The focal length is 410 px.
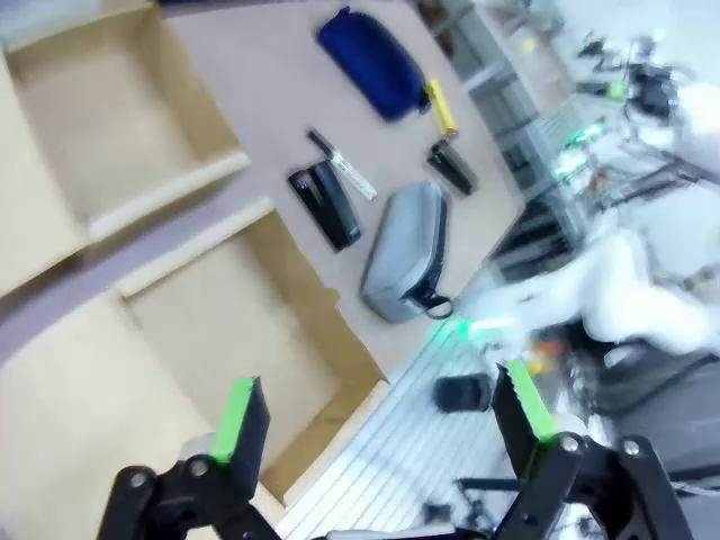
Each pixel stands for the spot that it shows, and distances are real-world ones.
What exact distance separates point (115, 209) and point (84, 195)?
107 millimetres

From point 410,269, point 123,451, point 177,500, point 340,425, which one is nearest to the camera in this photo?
point 177,500

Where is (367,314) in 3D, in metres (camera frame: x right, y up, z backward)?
(0.010, -0.053, -0.563)

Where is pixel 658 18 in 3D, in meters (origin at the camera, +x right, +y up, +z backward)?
(2.202, 1.898, -1.961)

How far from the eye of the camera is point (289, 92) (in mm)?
556

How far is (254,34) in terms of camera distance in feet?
1.758

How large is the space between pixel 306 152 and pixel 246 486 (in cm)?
50.9

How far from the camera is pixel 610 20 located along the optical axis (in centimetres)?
224.1

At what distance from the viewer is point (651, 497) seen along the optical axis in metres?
0.066

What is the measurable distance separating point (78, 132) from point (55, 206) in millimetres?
153

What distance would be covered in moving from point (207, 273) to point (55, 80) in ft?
0.967

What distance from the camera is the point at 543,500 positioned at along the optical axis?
7.3cm

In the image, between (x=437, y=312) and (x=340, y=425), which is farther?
(x=437, y=312)

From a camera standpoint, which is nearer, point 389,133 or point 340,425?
point 340,425

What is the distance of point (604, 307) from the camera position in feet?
2.288

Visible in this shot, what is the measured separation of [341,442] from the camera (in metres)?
0.379

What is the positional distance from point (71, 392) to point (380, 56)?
648 mm

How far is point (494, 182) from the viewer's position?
35.89 inches

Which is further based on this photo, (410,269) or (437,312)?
(437,312)

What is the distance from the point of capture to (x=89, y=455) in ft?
0.756

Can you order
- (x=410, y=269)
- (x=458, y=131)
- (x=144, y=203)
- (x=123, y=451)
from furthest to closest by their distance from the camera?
(x=458, y=131)
(x=410, y=269)
(x=144, y=203)
(x=123, y=451)

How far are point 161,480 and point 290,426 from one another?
372mm

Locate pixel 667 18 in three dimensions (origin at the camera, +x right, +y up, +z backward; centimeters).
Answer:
(225.4, 188.6, -190.6)
